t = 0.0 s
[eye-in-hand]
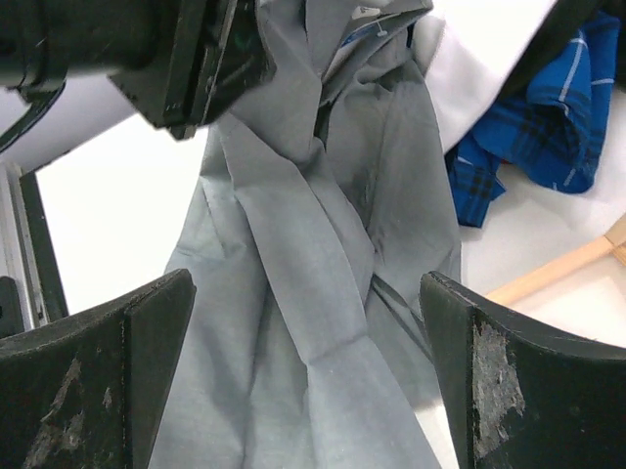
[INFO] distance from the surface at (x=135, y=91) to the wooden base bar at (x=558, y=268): 32 cm
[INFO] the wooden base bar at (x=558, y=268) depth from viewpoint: 30 cm
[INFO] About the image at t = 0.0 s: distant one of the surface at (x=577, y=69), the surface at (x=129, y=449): The surface at (x=577, y=69)
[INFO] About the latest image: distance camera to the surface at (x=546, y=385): 7 cm
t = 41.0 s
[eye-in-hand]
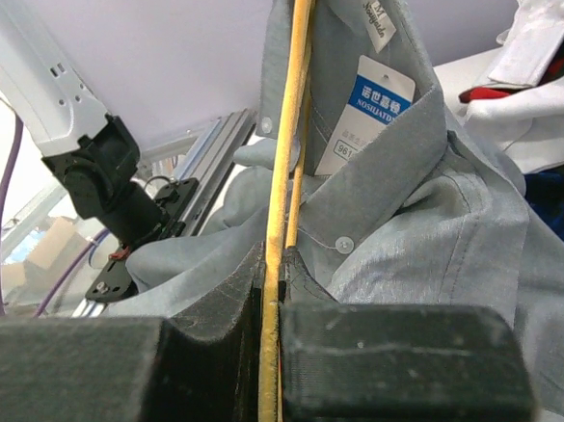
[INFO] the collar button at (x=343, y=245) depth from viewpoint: 23 cm
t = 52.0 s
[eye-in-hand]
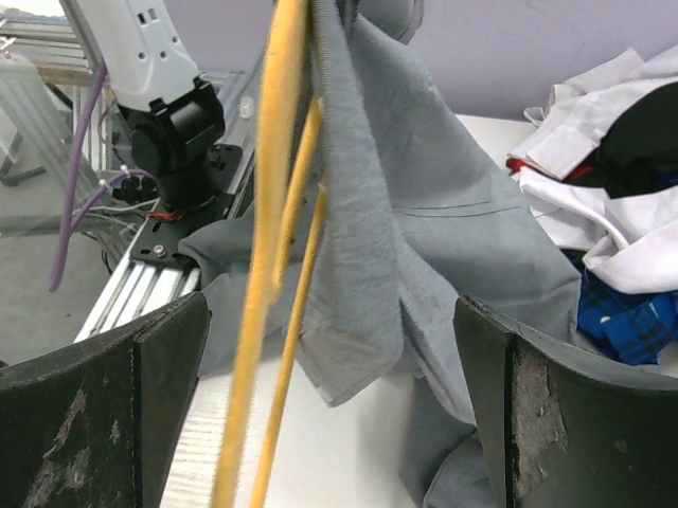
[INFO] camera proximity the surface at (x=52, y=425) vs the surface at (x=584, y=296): The surface at (x=52, y=425)
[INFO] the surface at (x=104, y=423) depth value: 9 cm
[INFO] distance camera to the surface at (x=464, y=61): 62 cm
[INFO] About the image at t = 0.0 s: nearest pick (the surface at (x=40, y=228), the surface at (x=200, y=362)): The surface at (x=200, y=362)
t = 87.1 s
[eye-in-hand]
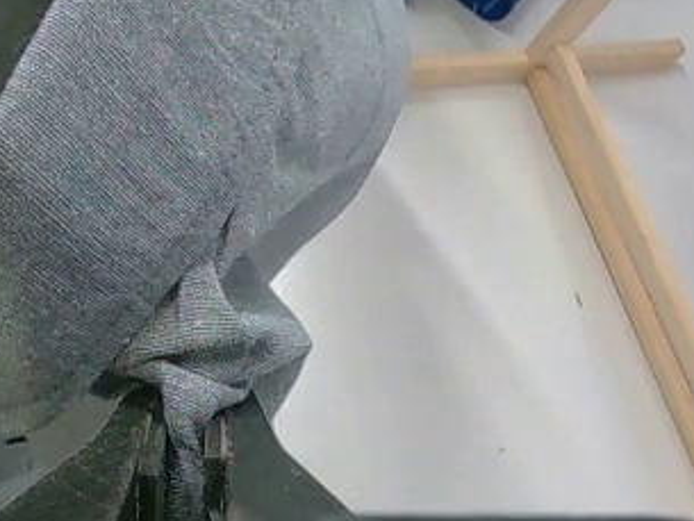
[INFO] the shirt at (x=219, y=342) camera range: 12 cm
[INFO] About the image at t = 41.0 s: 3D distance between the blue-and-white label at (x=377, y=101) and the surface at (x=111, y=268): 37 cm
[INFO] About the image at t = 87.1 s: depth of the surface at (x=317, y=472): 51 cm
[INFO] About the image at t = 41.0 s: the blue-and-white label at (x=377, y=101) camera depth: 24 cm
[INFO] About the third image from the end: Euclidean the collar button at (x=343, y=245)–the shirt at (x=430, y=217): 5 cm
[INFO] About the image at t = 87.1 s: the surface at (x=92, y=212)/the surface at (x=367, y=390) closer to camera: The surface at (x=92, y=212)
